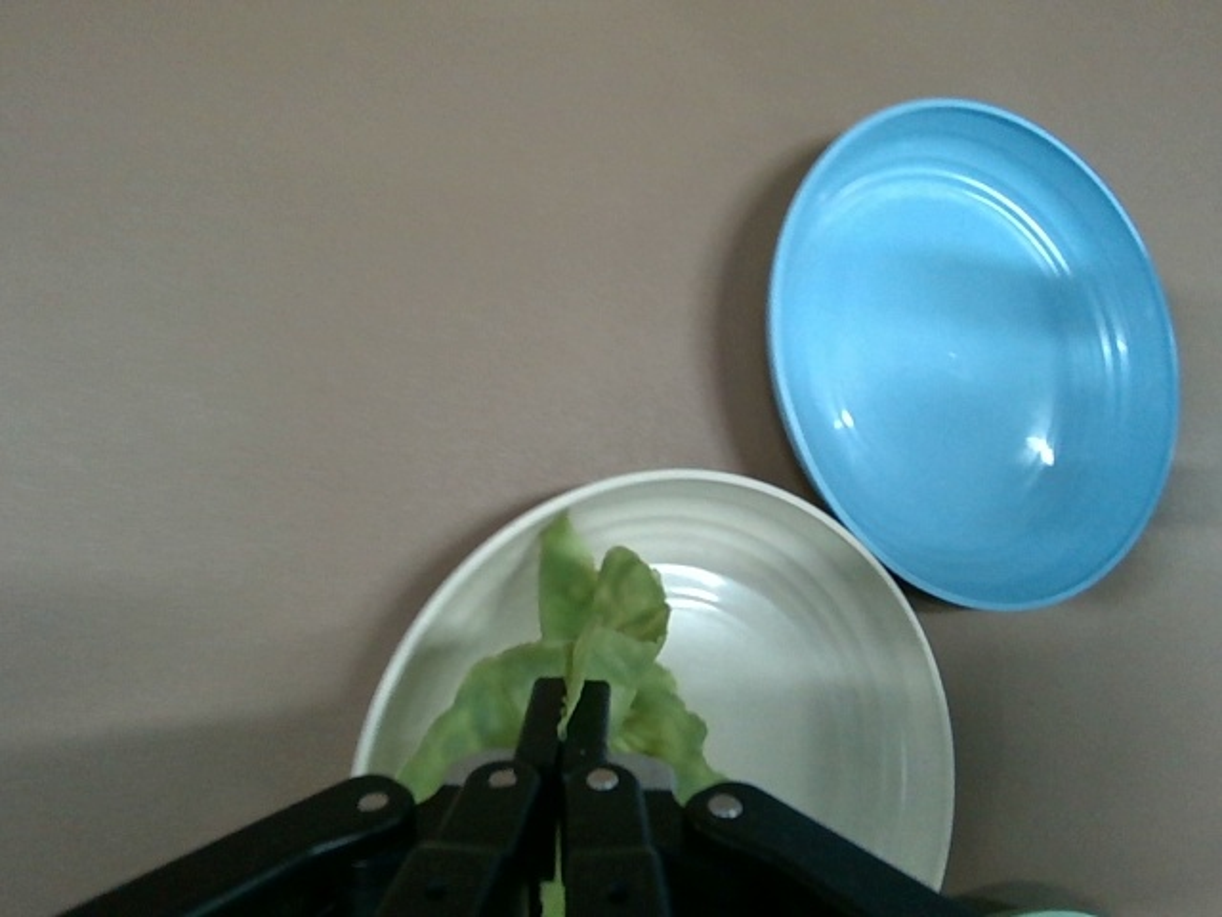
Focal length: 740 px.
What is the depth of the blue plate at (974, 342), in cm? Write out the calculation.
Actual size ≈ 19.4 cm
Edge pixels: (891, 110), (1055, 601)
Size in pixels = √((1055 - 891)² + (601 - 110)²) = 518 px
Depth = focal length × actual size / size in pixels = 740 × 19.4 / 518 = 27.7 cm
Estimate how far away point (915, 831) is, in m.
0.247
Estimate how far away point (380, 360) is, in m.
0.231
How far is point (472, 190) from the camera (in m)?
0.247
